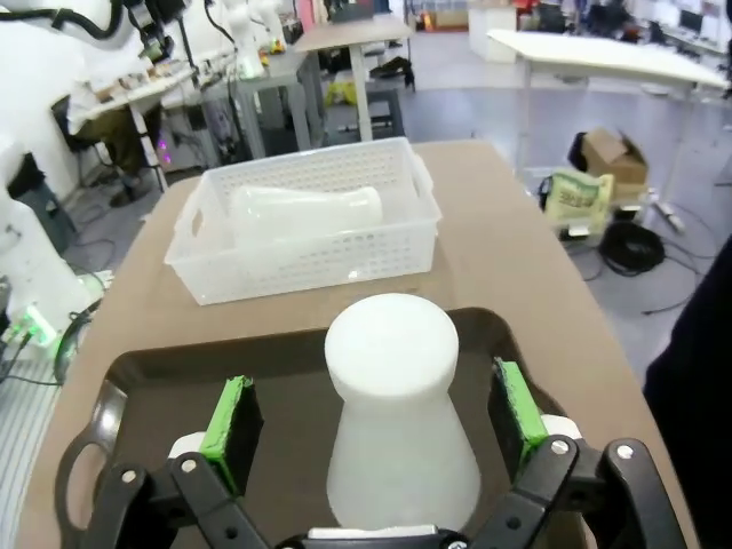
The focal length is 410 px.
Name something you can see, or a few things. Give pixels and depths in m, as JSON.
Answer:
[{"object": "flask", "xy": [391, 376], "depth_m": 0.141}]

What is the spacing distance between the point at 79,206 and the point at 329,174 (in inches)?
134.95

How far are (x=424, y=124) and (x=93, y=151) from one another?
3.216 meters

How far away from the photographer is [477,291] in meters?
0.419

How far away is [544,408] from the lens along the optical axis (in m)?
0.276

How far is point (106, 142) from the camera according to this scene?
2.271 meters

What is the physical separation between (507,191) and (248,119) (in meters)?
1.831

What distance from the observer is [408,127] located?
309.3cm

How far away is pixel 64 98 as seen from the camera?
2.801 meters

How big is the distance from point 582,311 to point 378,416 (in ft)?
1.036

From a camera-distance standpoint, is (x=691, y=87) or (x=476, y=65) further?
(x=476, y=65)

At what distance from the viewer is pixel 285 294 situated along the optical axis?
1.470 feet

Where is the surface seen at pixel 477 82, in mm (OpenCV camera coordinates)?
(1163, -2127, 3907)

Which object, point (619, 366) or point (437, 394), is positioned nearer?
point (437, 394)

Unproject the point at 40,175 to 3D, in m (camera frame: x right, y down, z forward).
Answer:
(-2.360, -0.788, 2.244)

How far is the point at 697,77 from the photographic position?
47.01 inches

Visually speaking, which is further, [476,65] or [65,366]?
[476,65]

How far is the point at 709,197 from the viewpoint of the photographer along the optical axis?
202.9 cm
